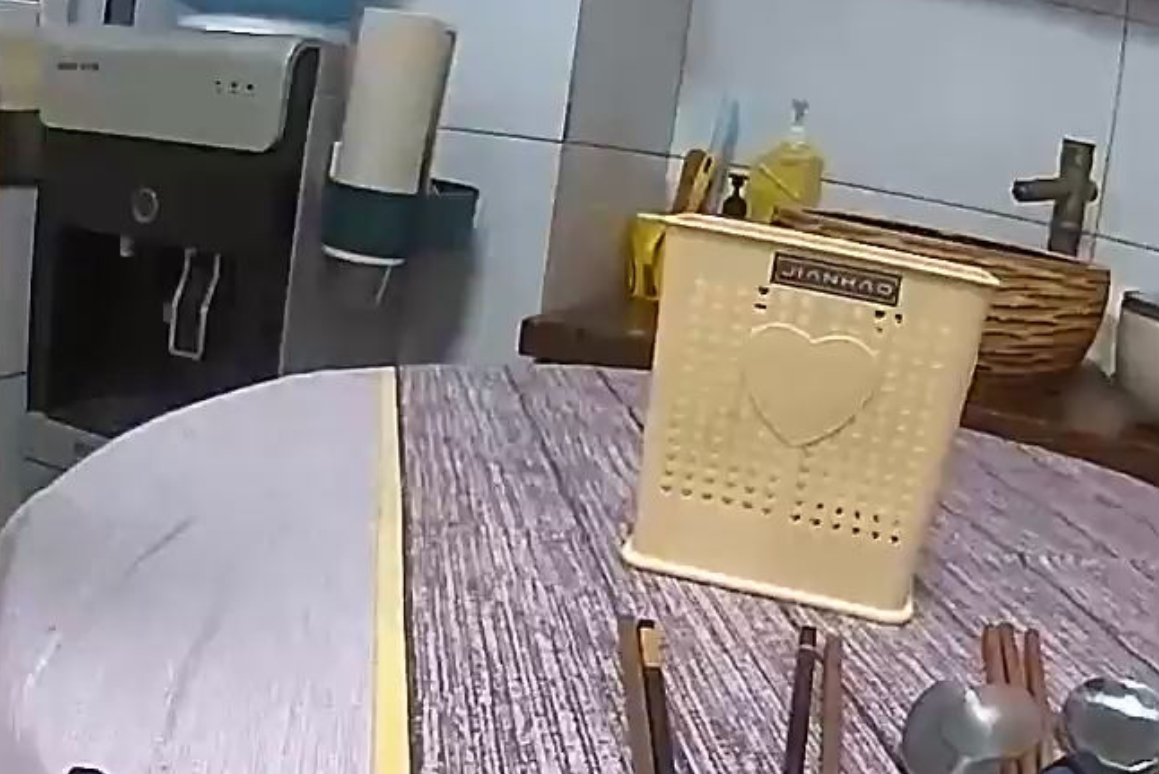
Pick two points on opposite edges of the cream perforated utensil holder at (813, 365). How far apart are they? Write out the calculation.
Real span ≈ 12.7 cm
Edges: (652, 386), (947, 448)
Span in the image = sqrt((947 - 652)^2 + (448 - 386)^2) = 301 px
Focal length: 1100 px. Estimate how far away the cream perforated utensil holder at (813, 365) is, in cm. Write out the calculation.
Distance from the camera = focal length * real span / span in the image = 1100 * 12.7 / 301 = 46.4 cm
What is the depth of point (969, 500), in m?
0.669
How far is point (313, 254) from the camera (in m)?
0.992
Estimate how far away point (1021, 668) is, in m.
0.429
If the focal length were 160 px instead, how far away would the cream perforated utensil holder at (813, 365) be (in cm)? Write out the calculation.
Distance from the camera = focal length * real span / span in the image = 160 * 12.7 / 301 = 6.8 cm
